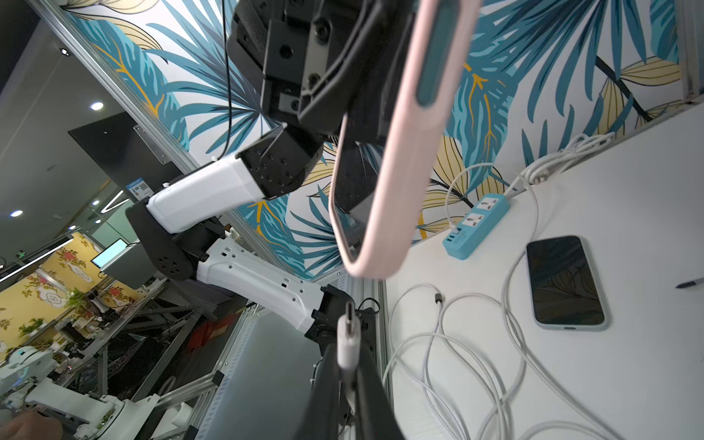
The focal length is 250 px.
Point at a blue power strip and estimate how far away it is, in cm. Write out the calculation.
Location: (487, 213)
Edge pixels: (449, 255), (503, 195)
Span in pixels = √((503 - 449)² + (255 - 195)²) = 81 px
Real span ≈ 16.5 cm
Distance = focal length · real span / span in pixels = 250 · 16.5 / 81 = 50.9 cm
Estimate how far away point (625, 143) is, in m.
0.469
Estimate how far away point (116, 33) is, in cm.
53.0
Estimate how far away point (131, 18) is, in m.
0.515
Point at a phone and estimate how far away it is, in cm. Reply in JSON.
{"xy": [568, 304], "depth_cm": 33.0}
